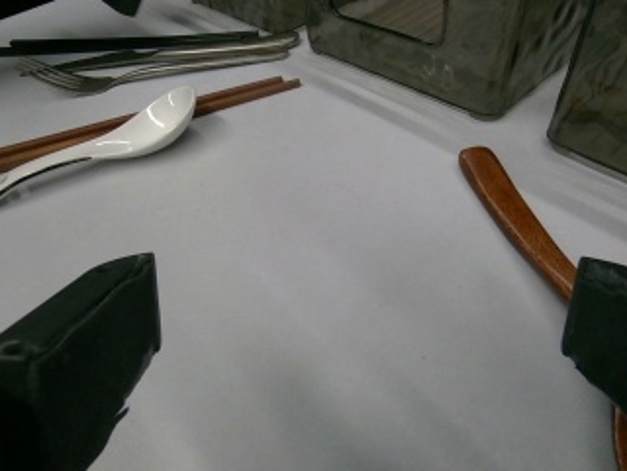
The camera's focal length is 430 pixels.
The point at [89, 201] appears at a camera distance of 22.9 cm.
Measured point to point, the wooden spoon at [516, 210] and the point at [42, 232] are 22.7 cm apart.
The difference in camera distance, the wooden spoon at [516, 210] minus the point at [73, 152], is -6.7 cm.
